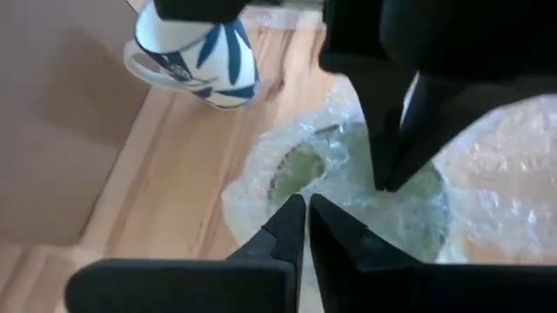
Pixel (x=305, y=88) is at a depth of 30cm.
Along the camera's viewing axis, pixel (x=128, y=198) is 32cm out.
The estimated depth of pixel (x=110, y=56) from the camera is 30cm.
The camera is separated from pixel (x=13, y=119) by 23cm.
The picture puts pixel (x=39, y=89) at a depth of 24cm.
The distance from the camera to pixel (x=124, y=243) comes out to 30cm.
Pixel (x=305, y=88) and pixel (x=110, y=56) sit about 21cm from each other.
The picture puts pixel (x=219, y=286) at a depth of 4cm.
